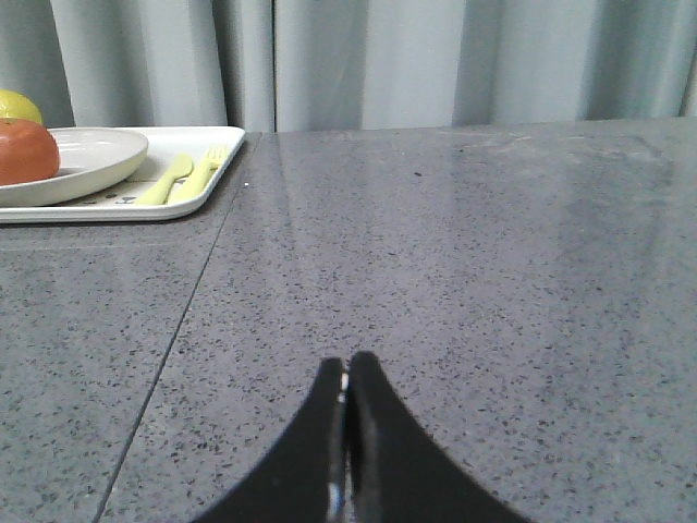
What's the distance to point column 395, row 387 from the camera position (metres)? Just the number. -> 0.241
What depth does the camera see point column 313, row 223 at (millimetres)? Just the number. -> 415
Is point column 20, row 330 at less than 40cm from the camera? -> Yes.
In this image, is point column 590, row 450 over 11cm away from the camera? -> Yes.
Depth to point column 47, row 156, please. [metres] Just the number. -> 0.469
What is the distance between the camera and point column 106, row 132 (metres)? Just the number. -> 0.593
